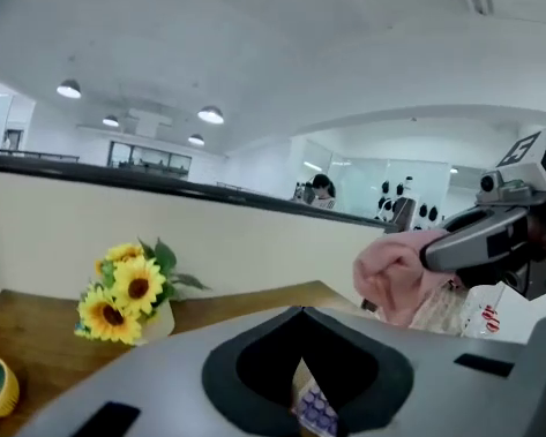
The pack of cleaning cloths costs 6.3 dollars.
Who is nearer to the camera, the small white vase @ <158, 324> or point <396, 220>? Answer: The nearer one is the small white vase @ <158, 324>.
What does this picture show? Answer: A wide-angle view from a gripper shows a robot arm holding a pink cloth on the right, with yellow artificial-looking sunflowers in a white pot on a wooden surface to the left.
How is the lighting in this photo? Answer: The room is brightly lit, with several round lamps shining on the ceiling.
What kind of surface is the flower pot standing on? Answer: A brown wooden surface
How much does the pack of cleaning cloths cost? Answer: The pack of cleaning cloths costs 6.3 dollars.
